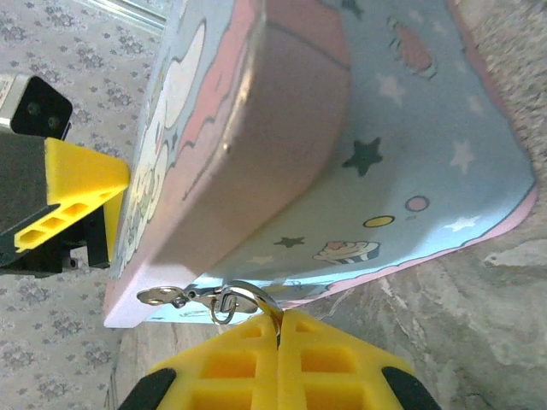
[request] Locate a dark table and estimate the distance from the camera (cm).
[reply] I'd need a view that shows the dark table, and this one doesn't.
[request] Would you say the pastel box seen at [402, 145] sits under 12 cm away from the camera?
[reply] Yes.
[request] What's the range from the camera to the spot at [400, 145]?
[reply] About 5.5 cm.
